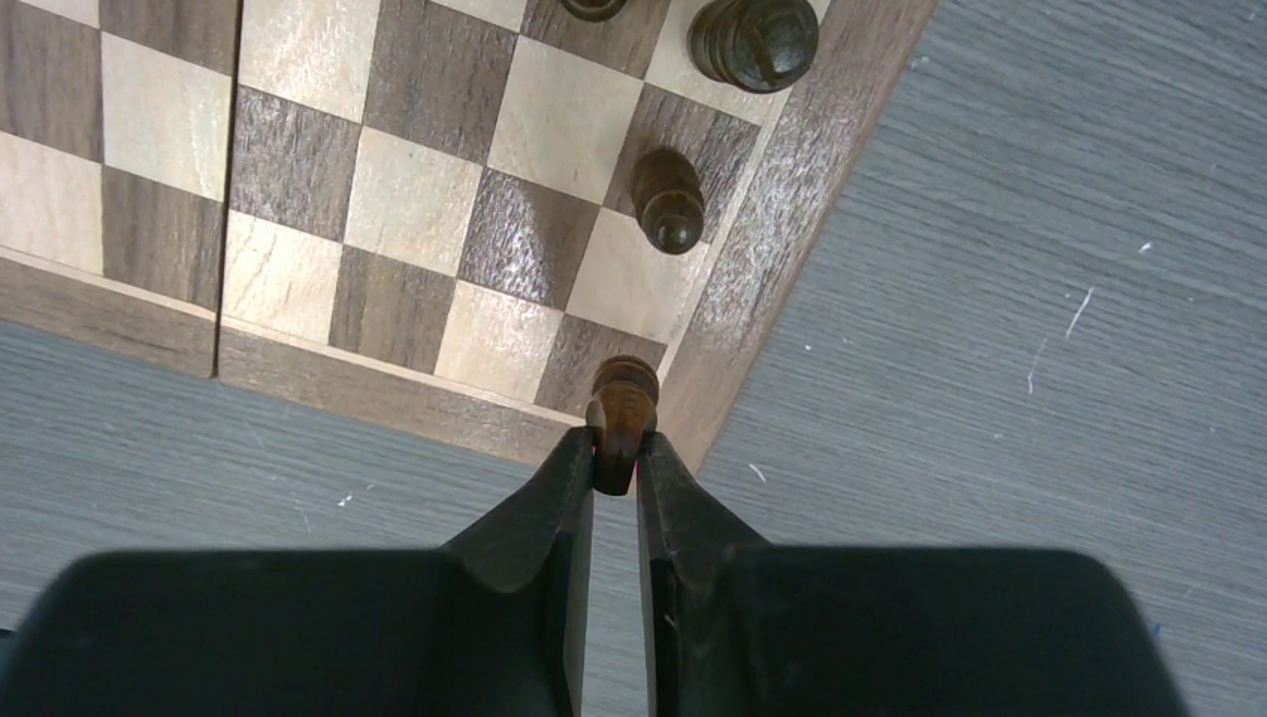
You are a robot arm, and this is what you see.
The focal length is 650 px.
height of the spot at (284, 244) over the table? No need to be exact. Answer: 1 inch.
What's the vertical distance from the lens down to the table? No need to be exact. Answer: 7 inches.
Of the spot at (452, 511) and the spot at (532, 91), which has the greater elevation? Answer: The spot at (532, 91).
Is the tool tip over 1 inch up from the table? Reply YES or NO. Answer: YES.
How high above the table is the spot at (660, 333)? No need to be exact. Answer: 1 inch.
